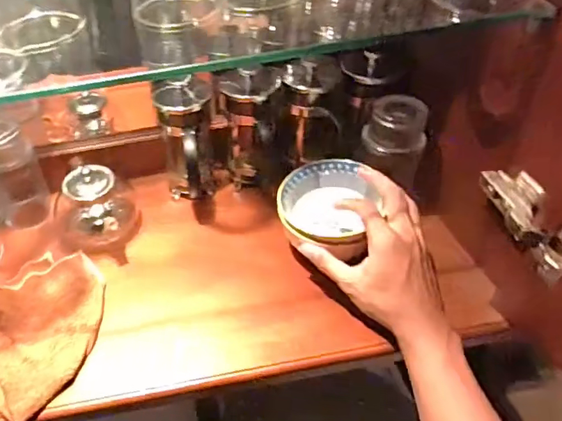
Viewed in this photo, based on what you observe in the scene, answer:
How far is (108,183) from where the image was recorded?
549mm

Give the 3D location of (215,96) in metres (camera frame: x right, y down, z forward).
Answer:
(-0.083, -0.139, 0.576)

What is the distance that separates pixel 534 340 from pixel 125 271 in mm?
415

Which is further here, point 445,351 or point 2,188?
point 2,188

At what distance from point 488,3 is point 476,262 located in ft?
0.90

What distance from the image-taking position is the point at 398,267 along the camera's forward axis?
1.526 ft

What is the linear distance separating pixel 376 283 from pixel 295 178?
0.502 ft

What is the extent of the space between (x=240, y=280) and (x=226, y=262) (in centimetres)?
3.2

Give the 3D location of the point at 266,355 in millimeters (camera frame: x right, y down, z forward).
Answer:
(-17, 144, 477)

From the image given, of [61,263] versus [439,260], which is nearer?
[61,263]

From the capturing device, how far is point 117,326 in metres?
0.48

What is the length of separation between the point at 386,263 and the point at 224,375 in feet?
0.62

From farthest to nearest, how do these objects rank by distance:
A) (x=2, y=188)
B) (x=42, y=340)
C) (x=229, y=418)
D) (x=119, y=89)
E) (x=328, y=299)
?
(x=229, y=418) → (x=119, y=89) → (x=2, y=188) → (x=328, y=299) → (x=42, y=340)

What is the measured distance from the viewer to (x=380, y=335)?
0.50 metres

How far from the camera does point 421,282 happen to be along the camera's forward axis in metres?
0.47

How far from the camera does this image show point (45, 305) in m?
0.48

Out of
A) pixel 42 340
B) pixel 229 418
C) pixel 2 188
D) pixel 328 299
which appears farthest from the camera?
pixel 229 418

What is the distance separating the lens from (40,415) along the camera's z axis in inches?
15.79

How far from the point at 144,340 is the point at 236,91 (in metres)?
0.31

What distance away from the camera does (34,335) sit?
447mm

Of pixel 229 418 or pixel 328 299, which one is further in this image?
pixel 229 418

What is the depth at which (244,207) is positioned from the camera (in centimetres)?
62.0

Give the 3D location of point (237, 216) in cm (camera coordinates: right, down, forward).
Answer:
(-5.9, 0.8, 60.9)
